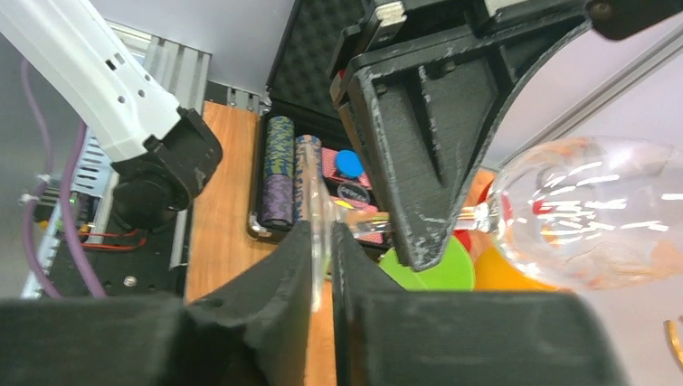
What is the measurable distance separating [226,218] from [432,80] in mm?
388

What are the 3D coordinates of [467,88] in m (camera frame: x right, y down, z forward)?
(0.051, -0.042, 0.155)

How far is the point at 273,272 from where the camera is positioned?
96 millimetres

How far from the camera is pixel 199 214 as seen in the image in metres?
0.472

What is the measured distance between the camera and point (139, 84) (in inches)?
12.39

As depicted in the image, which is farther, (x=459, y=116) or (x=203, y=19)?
(x=203, y=19)

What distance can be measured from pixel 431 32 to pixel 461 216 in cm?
7.6

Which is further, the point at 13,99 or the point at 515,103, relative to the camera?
the point at 515,103

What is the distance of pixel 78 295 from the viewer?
0.363m

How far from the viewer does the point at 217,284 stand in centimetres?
8.8

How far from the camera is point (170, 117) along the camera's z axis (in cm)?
33.8

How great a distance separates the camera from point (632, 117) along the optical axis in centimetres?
73.6

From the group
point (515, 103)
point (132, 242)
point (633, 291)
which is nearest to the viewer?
point (132, 242)

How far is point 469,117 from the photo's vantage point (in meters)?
0.157

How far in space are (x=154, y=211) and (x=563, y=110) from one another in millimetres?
821

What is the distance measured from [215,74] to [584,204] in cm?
62.7

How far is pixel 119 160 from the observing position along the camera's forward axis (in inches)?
12.88

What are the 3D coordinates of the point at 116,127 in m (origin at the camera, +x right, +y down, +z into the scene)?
(-0.181, -0.052, 0.307)

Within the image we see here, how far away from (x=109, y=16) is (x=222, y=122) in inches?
9.08

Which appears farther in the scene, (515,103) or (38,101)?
(515,103)

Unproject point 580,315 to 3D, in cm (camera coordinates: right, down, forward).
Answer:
(2.0, 1.0, 3.3)

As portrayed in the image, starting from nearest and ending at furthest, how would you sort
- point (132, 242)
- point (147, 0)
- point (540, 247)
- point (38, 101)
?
1. point (540, 247)
2. point (132, 242)
3. point (38, 101)
4. point (147, 0)

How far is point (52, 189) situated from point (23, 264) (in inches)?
3.32
